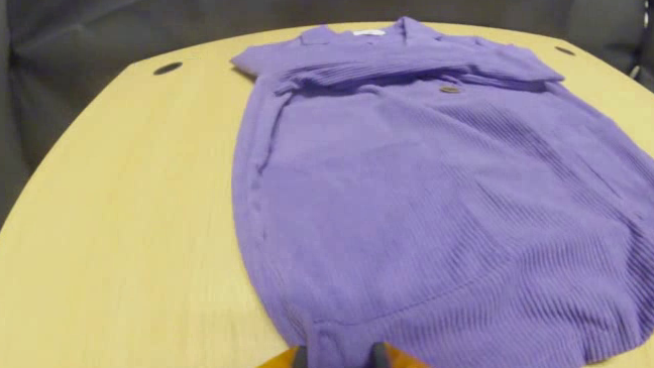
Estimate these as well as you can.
camera-to-wooden table at pixel x=123, y=234 distance (cm)	22.9
estimated depth of the purple knit garment at pixel x=446, y=184 (cm)	23.5
the point at x=538, y=120 camera depth (cm)	29.5
the point at x=600, y=257 range from camera (cm)	16.0
the point at x=255, y=252 vs the point at x=518, y=131 nearer	point at x=255, y=252
